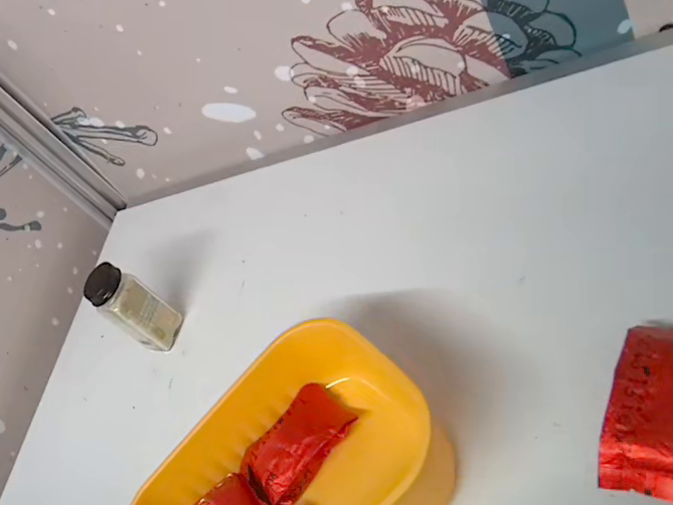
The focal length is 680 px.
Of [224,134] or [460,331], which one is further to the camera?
[224,134]

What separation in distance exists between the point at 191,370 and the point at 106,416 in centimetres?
12.2

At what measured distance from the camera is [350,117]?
30.59 inches

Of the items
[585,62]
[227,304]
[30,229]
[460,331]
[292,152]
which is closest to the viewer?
[460,331]

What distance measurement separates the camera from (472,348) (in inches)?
20.91

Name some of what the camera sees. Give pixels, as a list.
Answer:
- yellow storage box [362,365]

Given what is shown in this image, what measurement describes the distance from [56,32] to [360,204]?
0.396m

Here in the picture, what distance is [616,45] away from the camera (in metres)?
0.658

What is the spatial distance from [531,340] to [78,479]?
0.448 m

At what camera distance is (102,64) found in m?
0.790

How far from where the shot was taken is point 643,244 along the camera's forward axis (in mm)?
516

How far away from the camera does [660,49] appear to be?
60.5 centimetres

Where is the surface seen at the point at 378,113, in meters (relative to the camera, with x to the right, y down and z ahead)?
(0.030, -0.126, 0.762)

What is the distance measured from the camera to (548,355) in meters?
0.501

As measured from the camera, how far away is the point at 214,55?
0.753 meters

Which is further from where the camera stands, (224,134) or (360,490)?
(224,134)

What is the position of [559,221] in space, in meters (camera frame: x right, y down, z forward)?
(0.142, -0.015, 0.558)

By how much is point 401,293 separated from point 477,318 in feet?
0.226
